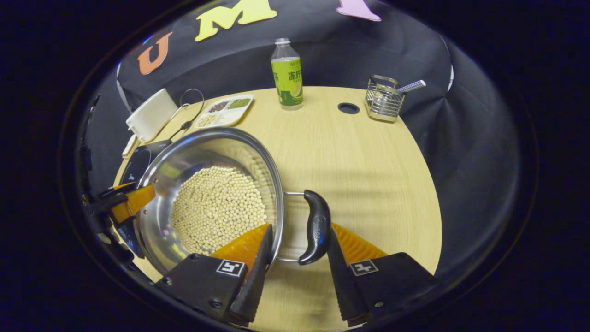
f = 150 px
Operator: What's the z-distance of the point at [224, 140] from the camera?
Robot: Depth: 196mm.
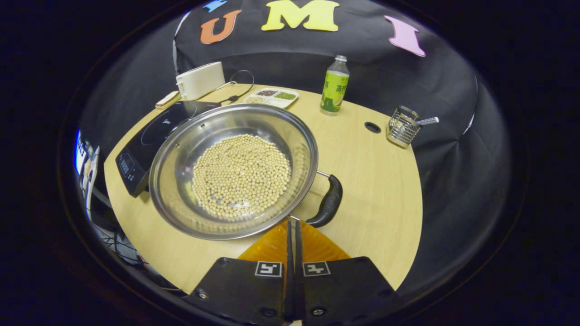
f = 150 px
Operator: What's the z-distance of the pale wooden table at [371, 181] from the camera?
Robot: Depth: 258mm.
